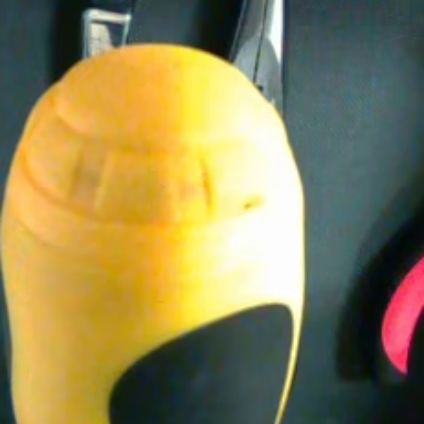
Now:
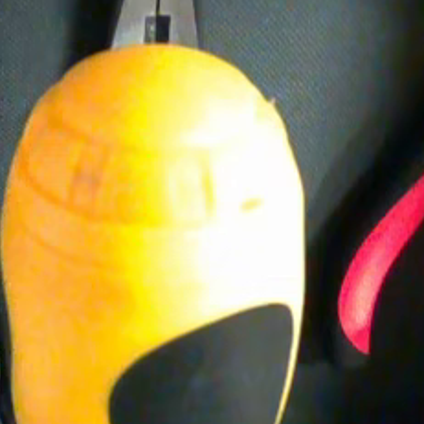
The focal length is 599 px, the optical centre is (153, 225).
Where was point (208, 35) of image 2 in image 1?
[291, 103]
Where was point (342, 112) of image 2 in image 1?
[394, 169]
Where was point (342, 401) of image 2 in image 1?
[380, 417]
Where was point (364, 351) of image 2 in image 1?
[402, 371]
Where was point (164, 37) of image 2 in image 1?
hidden
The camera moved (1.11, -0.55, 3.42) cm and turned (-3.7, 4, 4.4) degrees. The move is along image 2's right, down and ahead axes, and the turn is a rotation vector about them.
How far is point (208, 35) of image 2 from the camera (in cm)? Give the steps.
Match in image 1: (291, 103)
Lens distortion: small
With the camera's turn undone = (291, 103) rotated by (3.7, -4, -4.4) degrees = (238, 55)
Parallax in x = 238 - 208 = 30 px
Pixels from centre = 238 - 153 = 85 px
Depth = (focal length * move right - pixels from centre * move ahead) / parallax = (599 * 1.11 - 85 * 3.42) / 30 = (664.89 - 290.7) / 30 = 374.19 / 30 = 12.5 cm
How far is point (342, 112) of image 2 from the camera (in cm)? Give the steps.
Match in image 1: (394, 169)
Lens distortion: small
With the camera's turn undone = (394, 169) rotated by (3.7, -4, -4.4) degrees = (342, 115)
Parallax in y = 115 - 112 = 3 px, too small to triangulate
Depth by eye ≈ 13.5 cm
